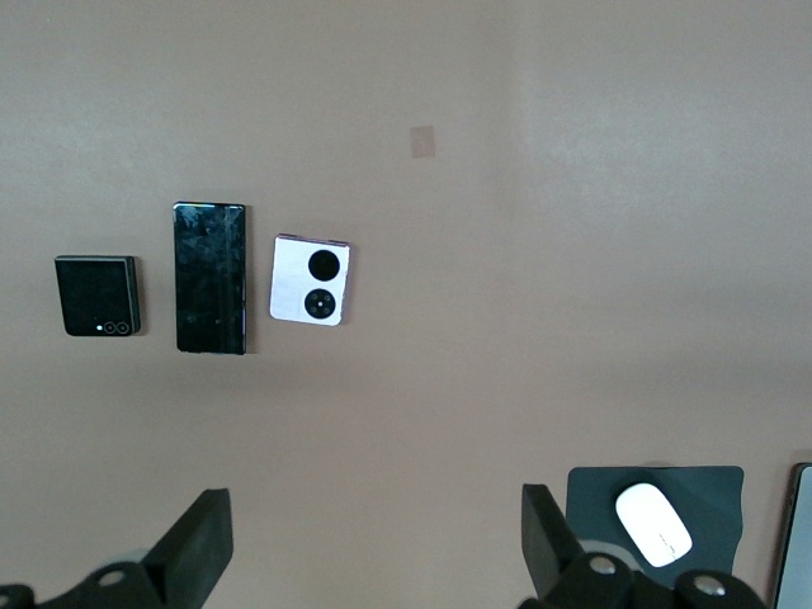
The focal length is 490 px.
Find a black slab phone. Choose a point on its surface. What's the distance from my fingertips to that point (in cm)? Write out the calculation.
Where the fingertips would meet: pixel (379, 495), depth ≈ 16.4 cm
Black slab phone: pixel (209, 229), depth ≈ 49.3 cm
Ahead = object depth − fingertip depth = 49.3 − 16.4 = 32.9 cm
Right of the fingertips ≈ -19.1 cm
Down from the fingertips ≈ -14.4 cm
Total distance = √(ahead² + right² + down²) = √(32.9² + (-19.1)² + (-14.4)²) = 40.7 cm
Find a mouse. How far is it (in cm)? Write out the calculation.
Pixel: (652, 523)
Edges: (632, 537), (674, 509)
Apparent size = √((674 − 632)² + (537 − 509)²) = 50 px
True size ≈ 5.7 cm
Depth = focal length × true size ÷ apparent size = 490 × 5.7 ÷ 50 = 55.9 cm
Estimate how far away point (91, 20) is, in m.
0.461
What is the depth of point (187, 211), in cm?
49.0
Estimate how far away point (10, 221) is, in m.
0.500
